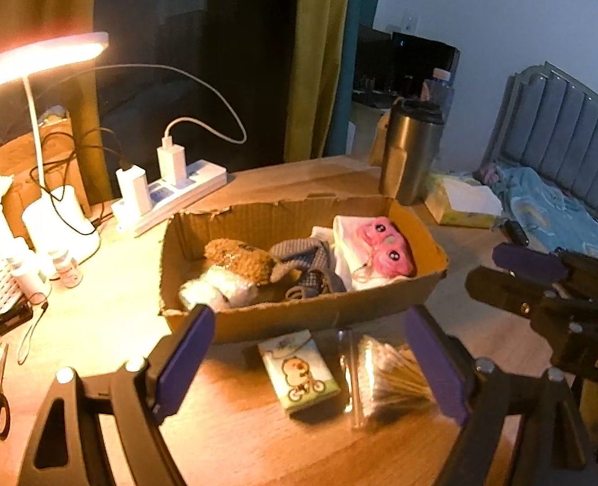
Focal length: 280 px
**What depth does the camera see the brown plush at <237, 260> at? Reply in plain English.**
Roughly 0.259m from the viewpoint.

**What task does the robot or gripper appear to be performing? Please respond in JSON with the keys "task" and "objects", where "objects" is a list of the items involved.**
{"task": "apparently sorting small items into or out of an open cardboard box", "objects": ["open cardboard box", "small pack with a cartoon print", "clear packet of cotton swabs", "soft items inside the box"]}

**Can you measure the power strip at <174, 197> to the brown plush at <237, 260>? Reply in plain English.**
Best guess: 0.178m.

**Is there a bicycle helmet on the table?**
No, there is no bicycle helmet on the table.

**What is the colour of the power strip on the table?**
The power strip is white.

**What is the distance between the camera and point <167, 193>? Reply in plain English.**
Its depth is about 0.366m.

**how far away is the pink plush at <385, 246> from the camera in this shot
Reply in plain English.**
It's about 0.286m away.

